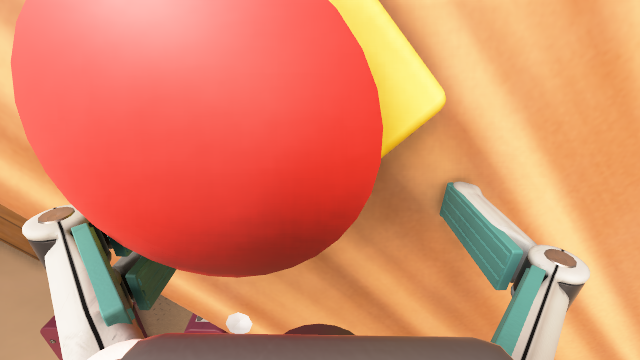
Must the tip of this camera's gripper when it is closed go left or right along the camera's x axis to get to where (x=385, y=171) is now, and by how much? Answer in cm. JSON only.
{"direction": "right", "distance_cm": 3.1}

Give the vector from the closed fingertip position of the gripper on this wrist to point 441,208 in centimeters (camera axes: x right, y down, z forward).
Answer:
(6.0, 0.6, 0.0)

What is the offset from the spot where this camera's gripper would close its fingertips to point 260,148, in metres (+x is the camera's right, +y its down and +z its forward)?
(-0.008, -0.012, -0.092)

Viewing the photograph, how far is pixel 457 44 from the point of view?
0.335 feet

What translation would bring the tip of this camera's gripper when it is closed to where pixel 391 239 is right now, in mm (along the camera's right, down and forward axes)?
(39, 24, 12)

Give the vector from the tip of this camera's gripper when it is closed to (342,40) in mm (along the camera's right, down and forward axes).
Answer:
(4, -27, -95)

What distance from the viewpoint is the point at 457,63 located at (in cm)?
10.5

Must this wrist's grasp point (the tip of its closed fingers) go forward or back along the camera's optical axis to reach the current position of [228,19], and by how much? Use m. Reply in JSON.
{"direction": "back", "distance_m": 0.099}

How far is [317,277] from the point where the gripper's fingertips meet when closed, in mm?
55

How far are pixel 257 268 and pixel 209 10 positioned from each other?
0.149ft

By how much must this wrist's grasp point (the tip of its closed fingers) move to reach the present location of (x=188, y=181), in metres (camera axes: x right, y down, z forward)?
(-0.020, -0.008, -0.090)

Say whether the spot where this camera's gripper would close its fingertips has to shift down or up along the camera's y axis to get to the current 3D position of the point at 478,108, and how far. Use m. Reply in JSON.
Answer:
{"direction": "up", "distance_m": 0.038}

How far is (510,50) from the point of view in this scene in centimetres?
10.3

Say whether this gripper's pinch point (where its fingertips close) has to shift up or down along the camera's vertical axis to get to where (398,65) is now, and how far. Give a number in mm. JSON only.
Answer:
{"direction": "up", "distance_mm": 43}

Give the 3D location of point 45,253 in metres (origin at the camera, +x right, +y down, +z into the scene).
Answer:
(-0.073, 0.020, 0.073)

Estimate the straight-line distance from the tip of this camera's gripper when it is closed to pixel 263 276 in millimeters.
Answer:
63

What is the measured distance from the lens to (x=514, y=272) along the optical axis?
3.55 inches

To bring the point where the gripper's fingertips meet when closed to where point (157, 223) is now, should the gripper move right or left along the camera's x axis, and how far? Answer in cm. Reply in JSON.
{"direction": "left", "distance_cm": 2.8}

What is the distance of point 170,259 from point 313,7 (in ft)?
0.170

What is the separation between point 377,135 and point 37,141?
55mm
